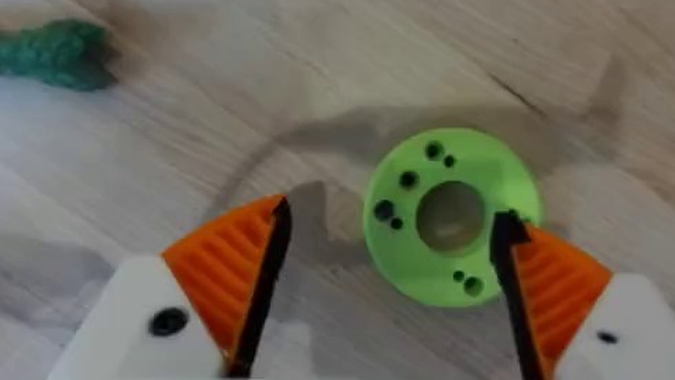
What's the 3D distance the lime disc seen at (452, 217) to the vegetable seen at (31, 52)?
21 centimetres.
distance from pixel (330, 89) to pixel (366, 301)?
11 centimetres.
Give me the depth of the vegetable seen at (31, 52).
24 centimetres.
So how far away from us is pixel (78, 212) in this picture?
27 centimetres.
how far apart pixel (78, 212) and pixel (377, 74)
17 centimetres.
